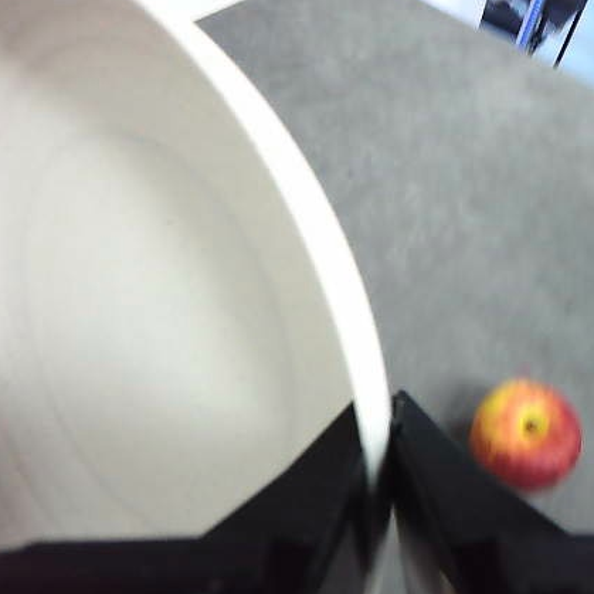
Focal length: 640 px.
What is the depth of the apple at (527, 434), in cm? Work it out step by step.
True span: about 7.0 cm
Endpoints: (482, 401), (571, 466)
Span in the image = sqrt((571 - 482)^2 + (466 - 401)^2) = 110 px
Depth = focal length * true span / span in the image = 640 * 7.0 / 110 = 40.7 cm
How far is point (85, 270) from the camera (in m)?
0.188
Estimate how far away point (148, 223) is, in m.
0.174
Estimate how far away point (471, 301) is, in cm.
56.3
